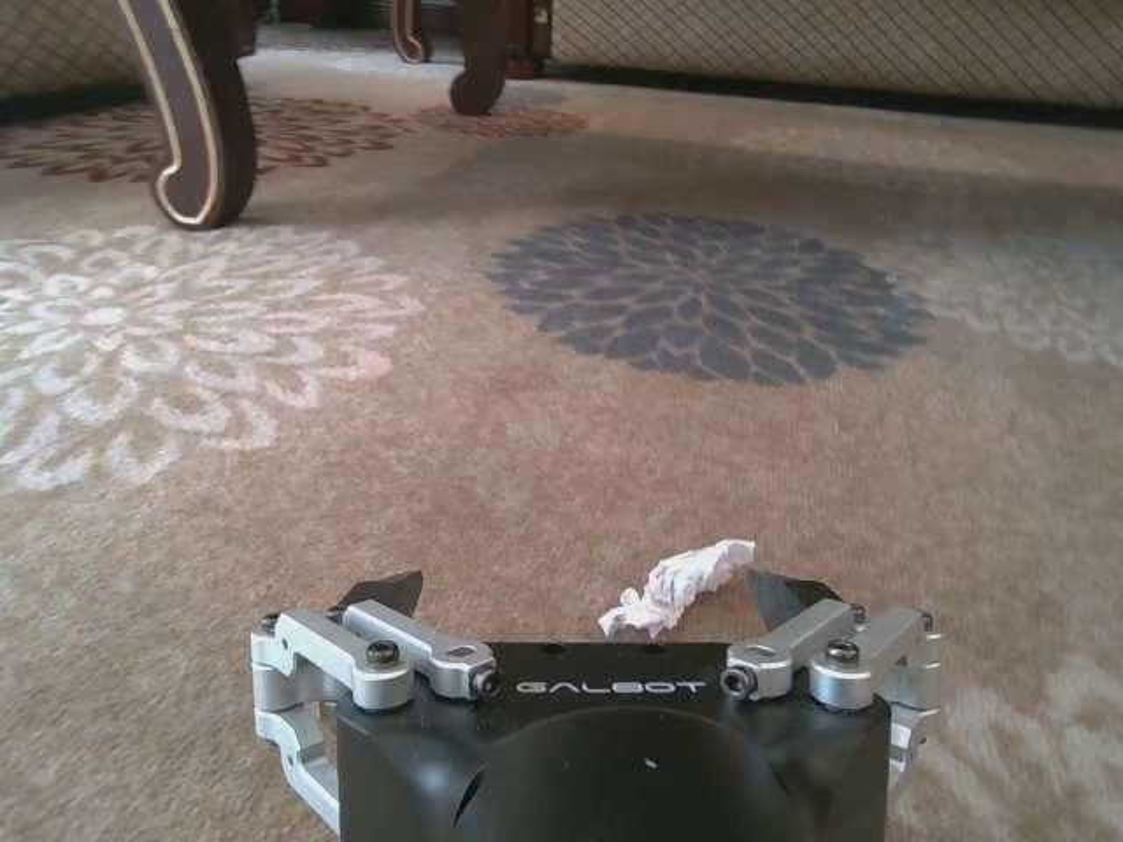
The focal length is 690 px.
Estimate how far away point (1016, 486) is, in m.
0.375
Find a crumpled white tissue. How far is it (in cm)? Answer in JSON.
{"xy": [678, 586], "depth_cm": 28.8}
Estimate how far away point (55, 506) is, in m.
0.332
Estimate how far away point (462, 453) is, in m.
0.381
